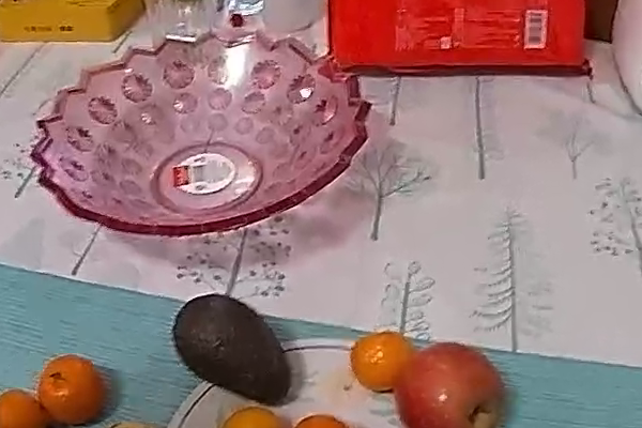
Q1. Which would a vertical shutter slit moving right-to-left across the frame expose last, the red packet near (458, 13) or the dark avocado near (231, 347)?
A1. The dark avocado.

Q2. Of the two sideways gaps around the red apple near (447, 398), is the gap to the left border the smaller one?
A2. No.

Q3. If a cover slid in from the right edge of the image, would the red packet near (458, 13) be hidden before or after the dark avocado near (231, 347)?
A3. Before.

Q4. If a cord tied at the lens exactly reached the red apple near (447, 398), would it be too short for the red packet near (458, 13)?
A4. Yes.

